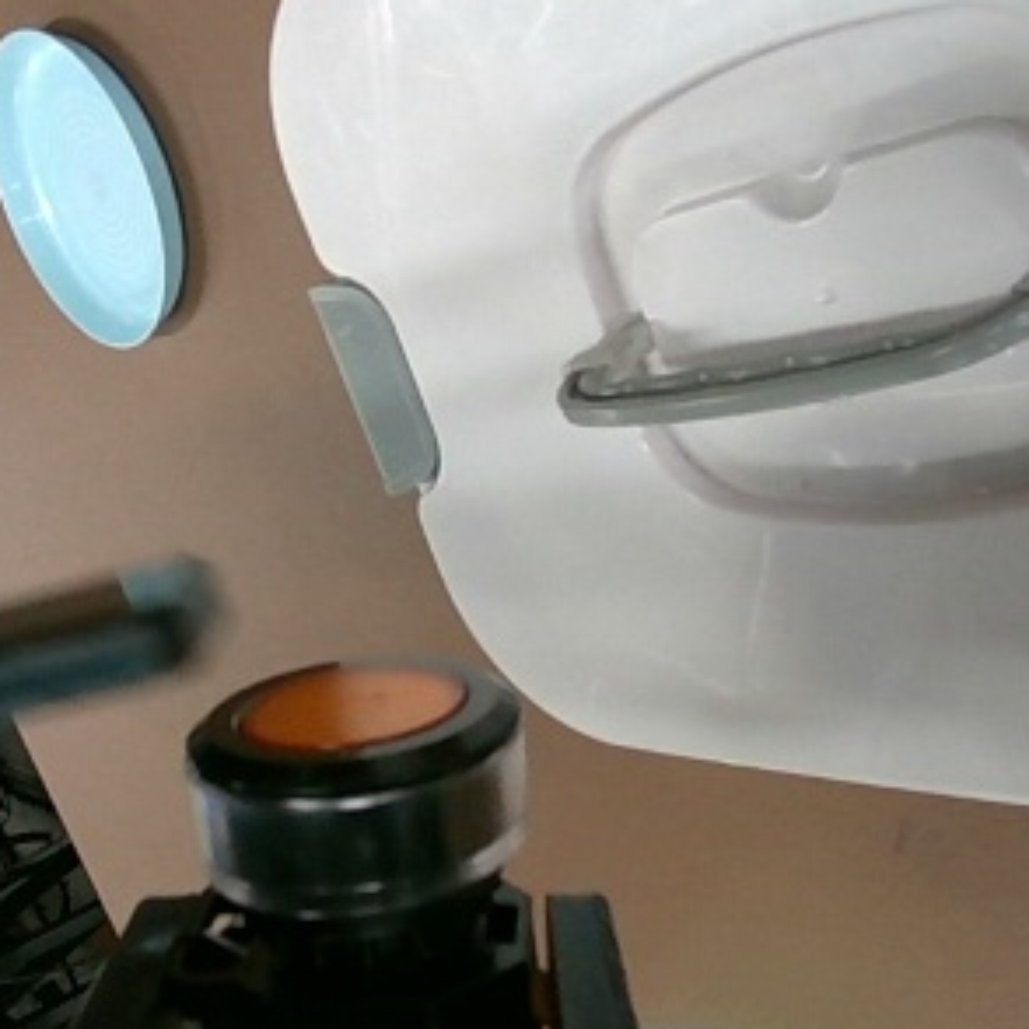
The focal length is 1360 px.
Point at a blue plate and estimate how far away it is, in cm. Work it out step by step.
Position in the image: (82, 169)
Edges: (34, 33), (137, 341)
Apparent size = √((137 - 34)² + (341 - 33)²) = 325 px
True size ≈ 18.2 cm
Distance from the camera = focal length · true size / apparent size = 1360 · 18.2 / 325 = 76.2 cm
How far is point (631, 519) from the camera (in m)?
0.347
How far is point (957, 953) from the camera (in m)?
0.534
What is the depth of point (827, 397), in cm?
24.5
